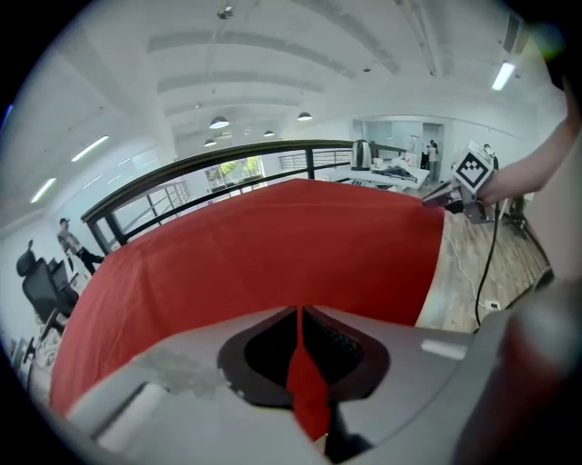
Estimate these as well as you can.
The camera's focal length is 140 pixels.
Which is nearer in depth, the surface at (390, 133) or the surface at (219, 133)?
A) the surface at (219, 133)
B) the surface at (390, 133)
B

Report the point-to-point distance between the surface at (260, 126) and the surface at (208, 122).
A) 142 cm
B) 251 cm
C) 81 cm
B

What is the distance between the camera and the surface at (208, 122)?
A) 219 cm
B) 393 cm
B

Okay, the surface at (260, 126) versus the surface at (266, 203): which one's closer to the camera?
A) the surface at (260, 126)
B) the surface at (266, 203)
B

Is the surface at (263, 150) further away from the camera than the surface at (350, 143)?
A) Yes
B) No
B

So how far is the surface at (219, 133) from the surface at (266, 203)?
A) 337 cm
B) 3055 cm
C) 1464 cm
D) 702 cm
D

